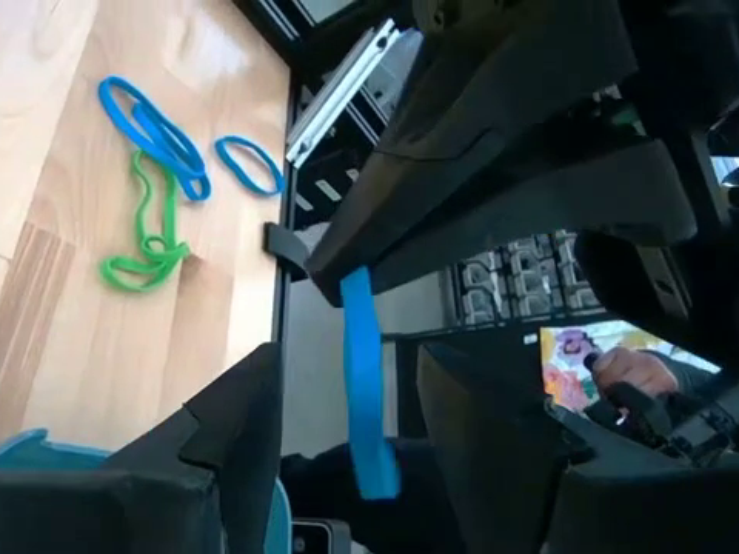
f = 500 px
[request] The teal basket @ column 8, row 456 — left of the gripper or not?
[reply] yes
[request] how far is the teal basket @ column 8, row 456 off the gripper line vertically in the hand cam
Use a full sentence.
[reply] The gripper-frame vertical offset from the gripper line to the teal basket @ column 8, row 456 comes out to 4.7 cm down.
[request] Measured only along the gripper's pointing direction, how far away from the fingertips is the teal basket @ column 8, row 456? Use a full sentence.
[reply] Along the gripper's pointing direction, the teal basket @ column 8, row 456 lies ahead of the fingertips by 2.8 cm.
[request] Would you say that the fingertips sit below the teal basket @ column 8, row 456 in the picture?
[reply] No.
